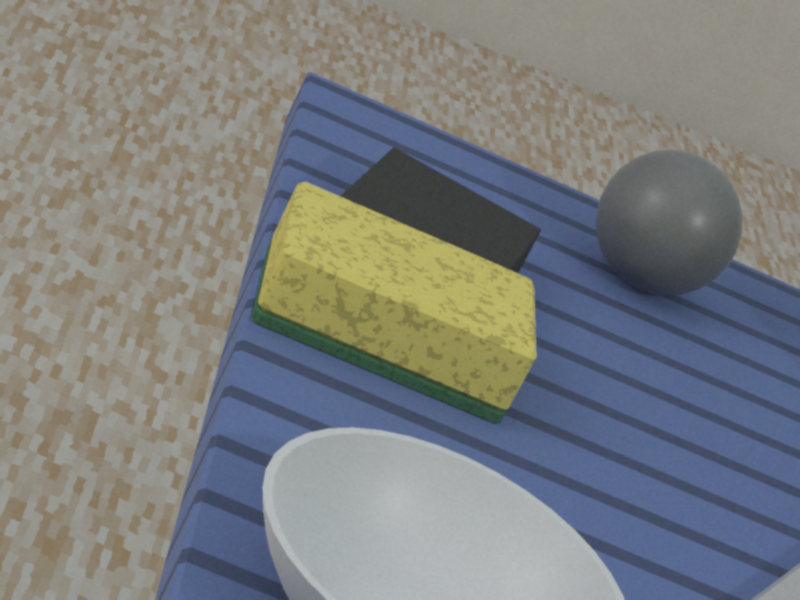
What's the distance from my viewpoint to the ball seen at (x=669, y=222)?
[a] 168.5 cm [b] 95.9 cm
[b] 95.9 cm
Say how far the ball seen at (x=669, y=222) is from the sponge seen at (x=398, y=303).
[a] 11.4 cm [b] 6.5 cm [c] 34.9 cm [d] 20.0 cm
[d] 20.0 cm
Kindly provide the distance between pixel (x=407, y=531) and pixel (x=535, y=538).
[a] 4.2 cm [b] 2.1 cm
[a] 4.2 cm
